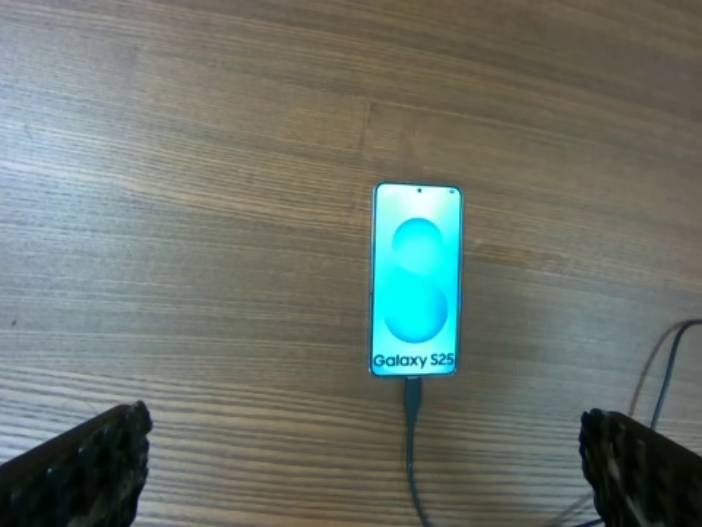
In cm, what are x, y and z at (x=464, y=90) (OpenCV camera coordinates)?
(8.9, -13.6, 36.8)

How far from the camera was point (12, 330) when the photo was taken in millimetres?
314

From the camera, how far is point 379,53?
35.5 centimetres

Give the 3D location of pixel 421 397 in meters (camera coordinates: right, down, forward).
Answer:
(0.056, 0.104, 0.367)

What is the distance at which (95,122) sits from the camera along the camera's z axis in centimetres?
32.0

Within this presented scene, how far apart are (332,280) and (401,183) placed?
9.0 cm

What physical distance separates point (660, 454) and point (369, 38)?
34.5cm

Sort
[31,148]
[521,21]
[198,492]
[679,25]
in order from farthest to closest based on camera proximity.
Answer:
[679,25]
[521,21]
[198,492]
[31,148]

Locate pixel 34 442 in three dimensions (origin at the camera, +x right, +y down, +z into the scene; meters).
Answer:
(-0.207, 0.118, 0.318)

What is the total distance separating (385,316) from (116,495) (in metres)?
0.273

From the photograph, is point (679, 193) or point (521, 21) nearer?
point (521, 21)

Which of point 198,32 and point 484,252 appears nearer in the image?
point 198,32

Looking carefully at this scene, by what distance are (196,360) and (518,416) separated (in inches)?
10.11

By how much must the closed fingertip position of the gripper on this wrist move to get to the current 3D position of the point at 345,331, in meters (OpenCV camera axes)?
(-0.007, 0.017, 0.260)

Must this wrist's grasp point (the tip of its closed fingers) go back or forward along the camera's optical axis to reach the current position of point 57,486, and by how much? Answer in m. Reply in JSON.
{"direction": "back", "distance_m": 0.022}

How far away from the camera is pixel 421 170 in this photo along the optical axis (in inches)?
14.29

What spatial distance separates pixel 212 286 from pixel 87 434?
261 mm

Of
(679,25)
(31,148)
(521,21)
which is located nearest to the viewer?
(31,148)

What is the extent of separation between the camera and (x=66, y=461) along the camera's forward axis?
7.5 cm

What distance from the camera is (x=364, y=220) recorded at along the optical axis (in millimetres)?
355

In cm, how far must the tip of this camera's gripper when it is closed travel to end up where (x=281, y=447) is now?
27.7

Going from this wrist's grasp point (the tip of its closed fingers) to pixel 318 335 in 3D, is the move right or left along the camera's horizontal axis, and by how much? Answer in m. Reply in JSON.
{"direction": "left", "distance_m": 0.027}

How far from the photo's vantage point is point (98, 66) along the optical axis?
32.0cm

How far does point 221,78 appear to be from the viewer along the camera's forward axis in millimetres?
335

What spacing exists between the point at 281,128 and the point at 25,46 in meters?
0.167

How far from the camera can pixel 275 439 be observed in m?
0.347

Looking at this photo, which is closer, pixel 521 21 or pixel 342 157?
pixel 342 157
